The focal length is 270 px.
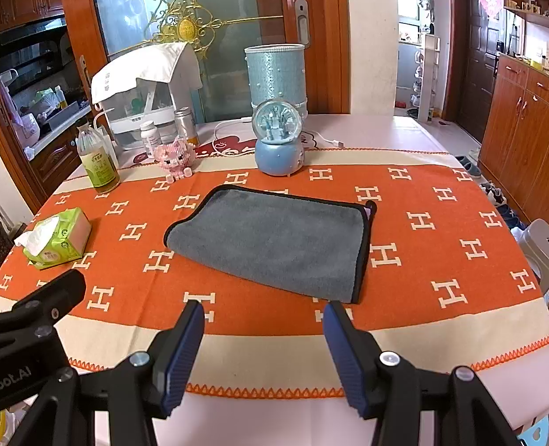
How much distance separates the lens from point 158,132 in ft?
2.143

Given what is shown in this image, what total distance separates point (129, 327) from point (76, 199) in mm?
476

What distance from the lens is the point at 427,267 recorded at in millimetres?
348

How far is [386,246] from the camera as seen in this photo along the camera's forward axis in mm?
386

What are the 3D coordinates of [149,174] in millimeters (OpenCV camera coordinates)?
(-307, -122, 611)

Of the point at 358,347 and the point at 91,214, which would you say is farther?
the point at 91,214

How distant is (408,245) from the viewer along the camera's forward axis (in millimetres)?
383

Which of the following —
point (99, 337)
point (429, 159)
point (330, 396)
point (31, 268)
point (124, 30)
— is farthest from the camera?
point (124, 30)

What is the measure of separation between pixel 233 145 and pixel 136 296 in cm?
46.1

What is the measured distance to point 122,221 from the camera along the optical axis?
48.4cm

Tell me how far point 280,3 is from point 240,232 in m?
0.693

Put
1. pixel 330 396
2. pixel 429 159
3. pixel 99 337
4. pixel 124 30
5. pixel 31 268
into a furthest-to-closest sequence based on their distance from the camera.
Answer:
pixel 124 30 > pixel 429 159 > pixel 31 268 > pixel 99 337 > pixel 330 396

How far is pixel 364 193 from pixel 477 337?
324 mm

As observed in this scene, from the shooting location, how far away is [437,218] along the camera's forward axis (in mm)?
421

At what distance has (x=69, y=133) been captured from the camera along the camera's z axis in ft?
4.485

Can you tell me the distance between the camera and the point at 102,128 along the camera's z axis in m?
0.634

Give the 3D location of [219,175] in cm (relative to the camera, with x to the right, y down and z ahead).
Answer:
(-11.7, -10.2, 56.9)

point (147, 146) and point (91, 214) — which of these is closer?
point (91, 214)

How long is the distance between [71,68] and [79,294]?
8.835ft

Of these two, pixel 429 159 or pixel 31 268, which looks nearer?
pixel 31 268

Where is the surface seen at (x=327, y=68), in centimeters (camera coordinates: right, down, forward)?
(16.6, -47.4, 72.1)

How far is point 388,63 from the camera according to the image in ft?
2.256

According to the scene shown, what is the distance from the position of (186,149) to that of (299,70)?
1.001 ft
